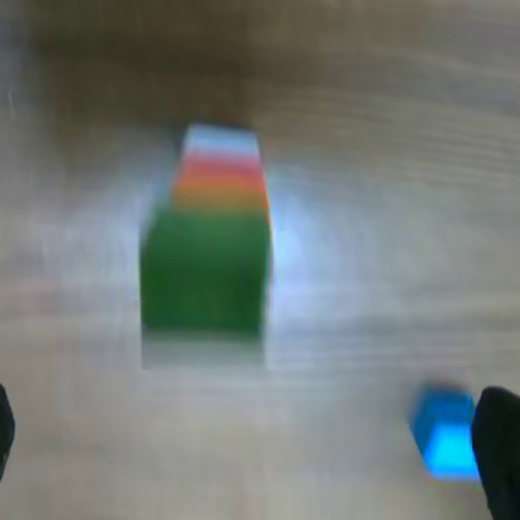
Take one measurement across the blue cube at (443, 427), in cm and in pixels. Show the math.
Physical size ≈ 4.2 cm
Endpoints: (441, 388), (446, 479)
Apparent size = √((446 - 441)² + (479 - 388)²) = 91 px
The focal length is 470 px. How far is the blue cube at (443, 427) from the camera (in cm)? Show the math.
Depth = focal length × physical size / apparent size = 470 × 4.2 / 91 = 21.7 cm
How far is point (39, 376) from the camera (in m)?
0.230
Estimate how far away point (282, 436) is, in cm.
24.8
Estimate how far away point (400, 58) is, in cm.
17.0
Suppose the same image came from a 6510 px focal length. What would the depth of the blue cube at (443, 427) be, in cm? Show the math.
Depth = focal length × physical size / apparent size = 6510 × 4.2 / 91 = 300.5 cm
